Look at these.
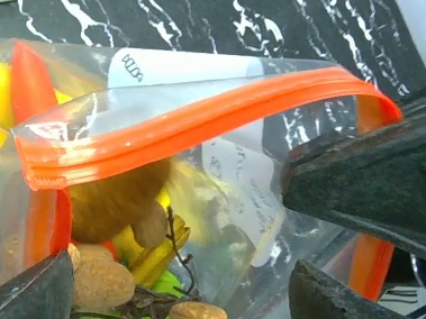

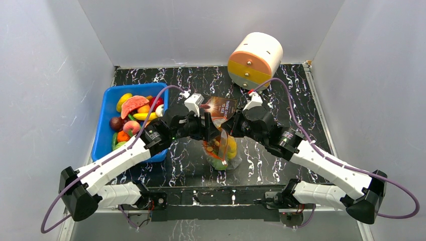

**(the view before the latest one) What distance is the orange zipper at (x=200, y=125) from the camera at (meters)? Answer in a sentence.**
The distance between the lens and the orange zipper at (x=200, y=125) is 0.116m.

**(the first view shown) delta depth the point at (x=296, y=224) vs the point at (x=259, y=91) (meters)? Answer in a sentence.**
The distance from the camera to the point at (x=296, y=224) exceeds that to the point at (x=259, y=91) by 0.038m.

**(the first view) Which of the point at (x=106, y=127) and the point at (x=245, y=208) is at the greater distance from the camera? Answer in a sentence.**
Of the two, the point at (x=106, y=127) and the point at (x=245, y=208), the farther is the point at (x=245, y=208).

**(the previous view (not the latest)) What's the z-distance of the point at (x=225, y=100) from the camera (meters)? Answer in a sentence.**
The z-distance from the camera to the point at (x=225, y=100) is 0.119m.

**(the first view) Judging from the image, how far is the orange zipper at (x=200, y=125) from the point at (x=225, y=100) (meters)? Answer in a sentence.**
The Euclidean distance from the orange zipper at (x=200, y=125) to the point at (x=225, y=100) measures 0.009m.

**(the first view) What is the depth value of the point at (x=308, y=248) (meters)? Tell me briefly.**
The depth of the point at (x=308, y=248) is 0.159m.

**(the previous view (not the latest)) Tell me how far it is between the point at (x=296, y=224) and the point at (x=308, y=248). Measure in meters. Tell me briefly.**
Straight-line distance, the point at (x=296, y=224) to the point at (x=308, y=248): 0.010m.

